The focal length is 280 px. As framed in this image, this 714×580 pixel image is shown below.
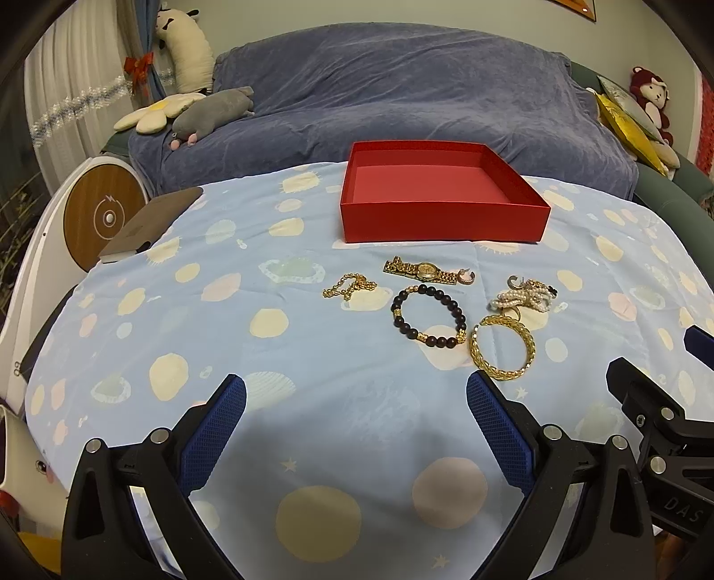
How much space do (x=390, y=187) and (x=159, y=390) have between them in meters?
0.390

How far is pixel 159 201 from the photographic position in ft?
1.455

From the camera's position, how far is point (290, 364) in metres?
0.200

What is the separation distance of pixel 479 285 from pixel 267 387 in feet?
0.670

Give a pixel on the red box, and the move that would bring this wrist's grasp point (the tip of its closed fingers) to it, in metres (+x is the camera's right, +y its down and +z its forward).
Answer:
[442,219], offset (0.088, -0.119, 0.141)

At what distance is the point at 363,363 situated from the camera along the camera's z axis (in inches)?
7.80

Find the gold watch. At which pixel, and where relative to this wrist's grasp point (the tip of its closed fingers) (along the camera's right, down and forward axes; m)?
(422, 271), offset (0.060, -0.062, 0.125)

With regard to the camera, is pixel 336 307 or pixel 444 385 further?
pixel 336 307

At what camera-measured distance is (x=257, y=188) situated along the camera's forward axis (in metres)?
0.430

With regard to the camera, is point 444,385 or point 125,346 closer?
point 444,385

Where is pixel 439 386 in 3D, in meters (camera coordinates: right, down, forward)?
(0.056, 0.060, 0.180)

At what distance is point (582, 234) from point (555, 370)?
0.244 metres

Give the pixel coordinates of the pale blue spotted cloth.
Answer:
(188, 339)

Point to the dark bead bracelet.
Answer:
(429, 322)

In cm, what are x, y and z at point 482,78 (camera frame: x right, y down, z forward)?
(57.8, -103.1, 88.0)

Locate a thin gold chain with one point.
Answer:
[349,286]

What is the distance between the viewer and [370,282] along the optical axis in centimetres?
25.4

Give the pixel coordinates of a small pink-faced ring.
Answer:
(465, 278)

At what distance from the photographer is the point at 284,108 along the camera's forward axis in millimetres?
1017

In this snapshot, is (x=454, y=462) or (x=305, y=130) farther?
(x=305, y=130)

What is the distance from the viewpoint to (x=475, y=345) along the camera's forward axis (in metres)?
0.198

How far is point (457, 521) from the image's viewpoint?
0.380ft

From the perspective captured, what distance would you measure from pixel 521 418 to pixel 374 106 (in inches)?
44.87
